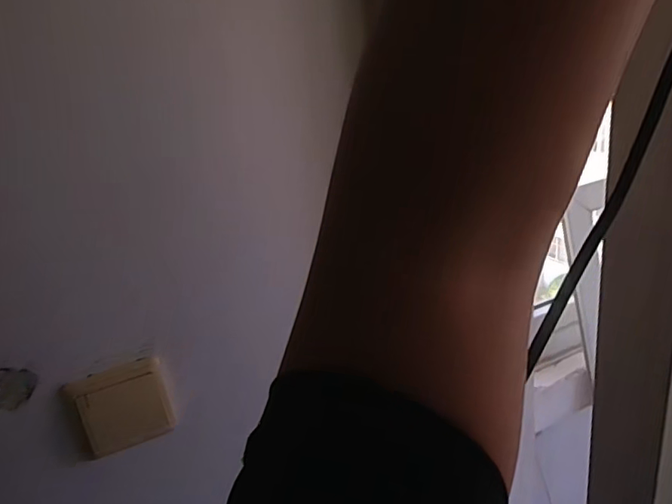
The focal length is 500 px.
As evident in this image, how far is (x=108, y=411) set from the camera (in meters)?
0.446

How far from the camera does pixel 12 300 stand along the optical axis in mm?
409

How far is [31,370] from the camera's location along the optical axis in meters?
0.422

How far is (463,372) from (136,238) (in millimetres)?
424

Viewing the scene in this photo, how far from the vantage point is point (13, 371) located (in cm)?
41.7

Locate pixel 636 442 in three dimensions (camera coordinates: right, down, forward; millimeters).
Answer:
(197, 125, 340)

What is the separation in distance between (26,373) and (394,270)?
1.345 ft

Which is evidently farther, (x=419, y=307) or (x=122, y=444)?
(x=122, y=444)

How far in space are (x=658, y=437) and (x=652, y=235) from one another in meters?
0.135

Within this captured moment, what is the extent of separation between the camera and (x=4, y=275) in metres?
0.388

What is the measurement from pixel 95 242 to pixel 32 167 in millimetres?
104

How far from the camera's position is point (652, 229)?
280mm

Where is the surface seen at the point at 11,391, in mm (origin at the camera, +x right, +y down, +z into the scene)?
(-281, 120, 417)

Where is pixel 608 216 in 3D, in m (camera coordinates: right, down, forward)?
(0.103, -0.014, 0.195)

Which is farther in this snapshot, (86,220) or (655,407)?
(86,220)

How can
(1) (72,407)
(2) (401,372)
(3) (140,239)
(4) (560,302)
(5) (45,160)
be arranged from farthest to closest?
1. (3) (140,239)
2. (1) (72,407)
3. (5) (45,160)
4. (4) (560,302)
5. (2) (401,372)

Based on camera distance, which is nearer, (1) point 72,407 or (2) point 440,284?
(2) point 440,284

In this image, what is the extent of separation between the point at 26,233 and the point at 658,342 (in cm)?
45.1

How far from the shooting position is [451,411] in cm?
14.4

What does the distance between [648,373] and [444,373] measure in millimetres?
235

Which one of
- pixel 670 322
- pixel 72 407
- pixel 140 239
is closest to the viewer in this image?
pixel 670 322

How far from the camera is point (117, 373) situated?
44.8 centimetres

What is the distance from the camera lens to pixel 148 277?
1.701ft
